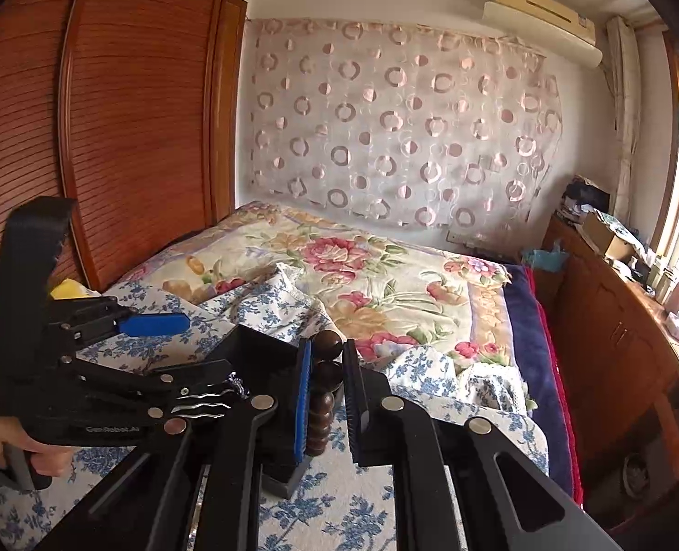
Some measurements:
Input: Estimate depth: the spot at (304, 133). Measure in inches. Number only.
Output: 74.2
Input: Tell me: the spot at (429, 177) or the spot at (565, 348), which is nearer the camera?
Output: spot at (565, 348)
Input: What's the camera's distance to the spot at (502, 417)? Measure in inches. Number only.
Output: 10.3
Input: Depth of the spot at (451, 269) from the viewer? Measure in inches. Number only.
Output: 45.4
